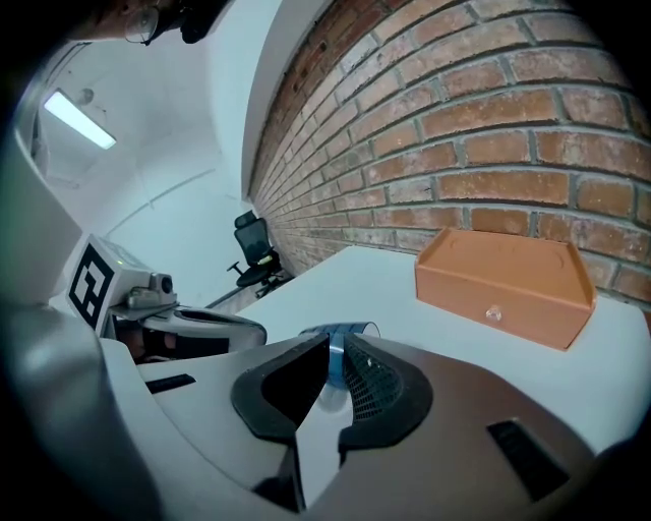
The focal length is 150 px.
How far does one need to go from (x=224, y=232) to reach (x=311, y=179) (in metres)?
2.275

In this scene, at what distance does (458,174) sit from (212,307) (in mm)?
3143

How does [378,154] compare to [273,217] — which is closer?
[378,154]

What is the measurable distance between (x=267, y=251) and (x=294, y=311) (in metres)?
1.689

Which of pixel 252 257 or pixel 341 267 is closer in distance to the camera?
pixel 341 267

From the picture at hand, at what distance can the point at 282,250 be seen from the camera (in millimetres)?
1859

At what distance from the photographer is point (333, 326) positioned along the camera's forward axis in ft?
0.540

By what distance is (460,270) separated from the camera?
6.65 inches

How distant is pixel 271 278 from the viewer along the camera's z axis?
210.1 centimetres

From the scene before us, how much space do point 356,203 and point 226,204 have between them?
2516mm

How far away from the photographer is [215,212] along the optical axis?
79.68 inches

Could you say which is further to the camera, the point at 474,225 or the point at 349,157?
the point at 349,157

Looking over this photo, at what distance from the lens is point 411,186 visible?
0.947 ft

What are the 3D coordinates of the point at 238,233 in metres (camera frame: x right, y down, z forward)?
(-1.243, -0.325, 1.821)

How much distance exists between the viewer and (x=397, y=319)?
223 millimetres

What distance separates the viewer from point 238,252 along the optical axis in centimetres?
229.6

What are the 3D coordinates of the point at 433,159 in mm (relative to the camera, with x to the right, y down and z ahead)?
(183, -181, 223)
